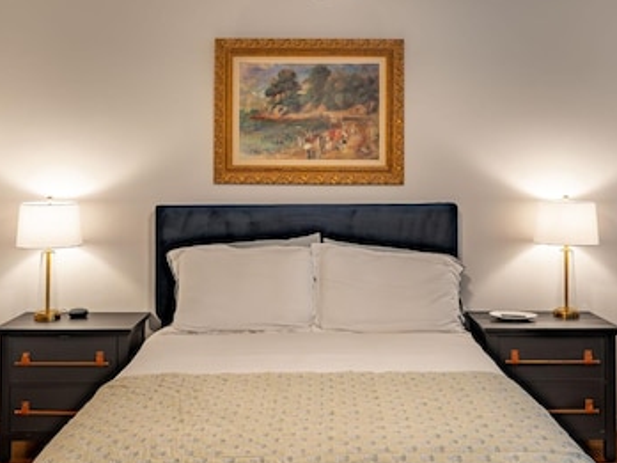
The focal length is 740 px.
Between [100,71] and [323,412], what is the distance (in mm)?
2694

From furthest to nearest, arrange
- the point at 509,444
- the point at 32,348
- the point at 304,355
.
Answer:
the point at 32,348 → the point at 304,355 → the point at 509,444

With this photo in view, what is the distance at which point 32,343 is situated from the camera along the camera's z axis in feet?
12.3

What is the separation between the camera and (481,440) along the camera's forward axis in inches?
83.4

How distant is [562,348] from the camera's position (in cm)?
374

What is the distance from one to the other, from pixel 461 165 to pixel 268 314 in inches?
57.4

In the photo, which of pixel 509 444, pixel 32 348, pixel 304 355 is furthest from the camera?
pixel 32 348

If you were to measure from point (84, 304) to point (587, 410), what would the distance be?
2.79 meters

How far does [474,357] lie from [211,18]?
94.7 inches

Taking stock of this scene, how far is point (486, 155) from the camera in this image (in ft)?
14.0

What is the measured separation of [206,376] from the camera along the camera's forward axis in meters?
2.82

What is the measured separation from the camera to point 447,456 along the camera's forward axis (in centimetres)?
204

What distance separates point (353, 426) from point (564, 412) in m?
1.93

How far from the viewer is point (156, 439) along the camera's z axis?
214cm

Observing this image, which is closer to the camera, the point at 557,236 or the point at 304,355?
the point at 304,355

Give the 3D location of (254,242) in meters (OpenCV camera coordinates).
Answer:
(-0.30, 0.06, 4.08)

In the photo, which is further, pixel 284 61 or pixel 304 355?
pixel 284 61

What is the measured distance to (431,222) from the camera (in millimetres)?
4167

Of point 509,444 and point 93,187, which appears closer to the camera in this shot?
point 509,444

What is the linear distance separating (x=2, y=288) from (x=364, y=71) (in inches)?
94.7

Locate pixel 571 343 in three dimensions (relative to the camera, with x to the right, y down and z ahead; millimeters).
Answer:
(1329, 565, 3745)

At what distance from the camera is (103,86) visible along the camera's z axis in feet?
13.9

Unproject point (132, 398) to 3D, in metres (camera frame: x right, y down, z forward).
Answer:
(-0.61, 0.58, 2.56)
